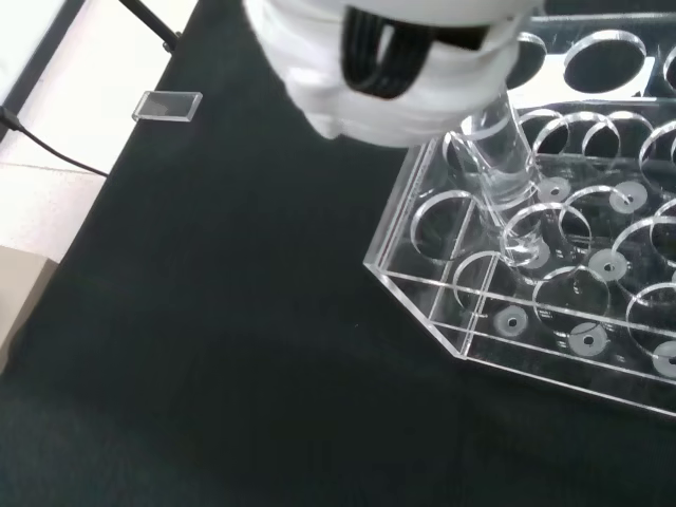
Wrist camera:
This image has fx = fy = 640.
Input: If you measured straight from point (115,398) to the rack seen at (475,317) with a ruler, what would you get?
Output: The 3D distance between point (115,398) and the rack seen at (475,317) comes to 163 millimetres.
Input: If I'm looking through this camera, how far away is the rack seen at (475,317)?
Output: The range from the camera to the rack seen at (475,317) is 222 millimetres.
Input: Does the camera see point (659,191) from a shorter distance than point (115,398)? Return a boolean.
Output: true
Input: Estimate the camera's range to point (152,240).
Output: The scene depth at point (152,240) is 319 millimetres.
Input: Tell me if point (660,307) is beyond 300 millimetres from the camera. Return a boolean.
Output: false
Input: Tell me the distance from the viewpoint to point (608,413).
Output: The distance from the camera to point (608,413) comes out to 193 millimetres.
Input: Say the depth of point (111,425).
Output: Seen from the camera, point (111,425) lies at a depth of 278 millimetres.
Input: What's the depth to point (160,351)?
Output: In camera coordinates, point (160,351) has a depth of 284 millimetres.
